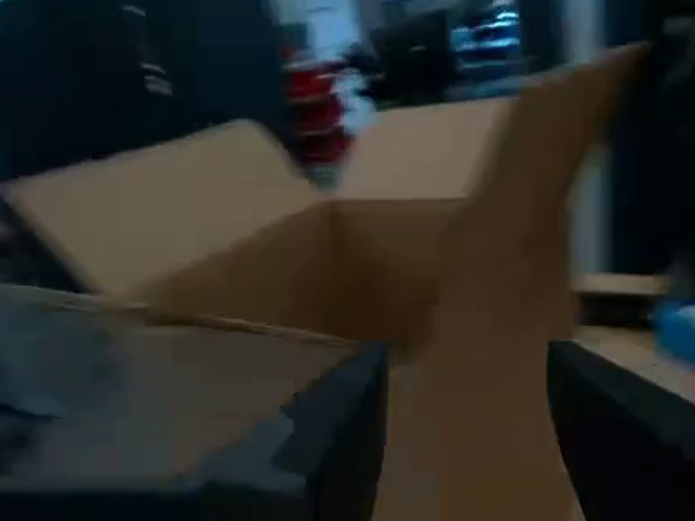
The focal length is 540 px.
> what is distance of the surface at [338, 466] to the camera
2.6 inches
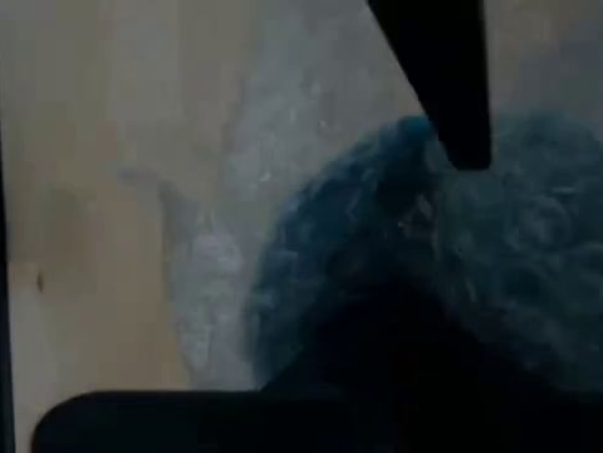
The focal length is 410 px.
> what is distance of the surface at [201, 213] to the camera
8.0 inches
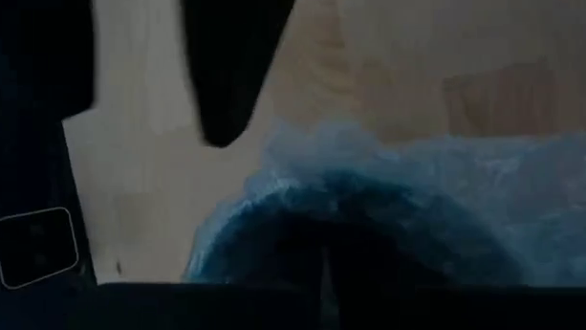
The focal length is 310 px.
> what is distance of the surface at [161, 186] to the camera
7.7 inches
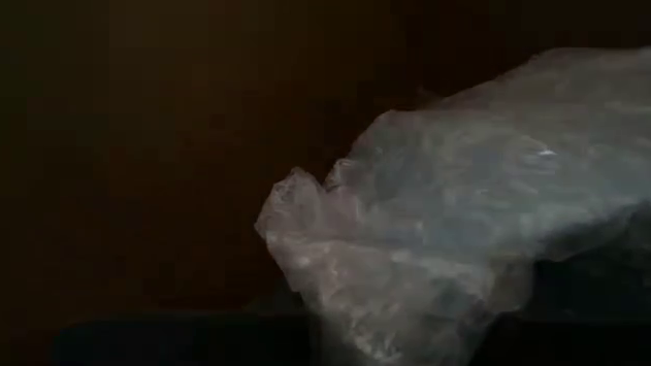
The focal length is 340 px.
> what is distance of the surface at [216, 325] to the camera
1.3 inches
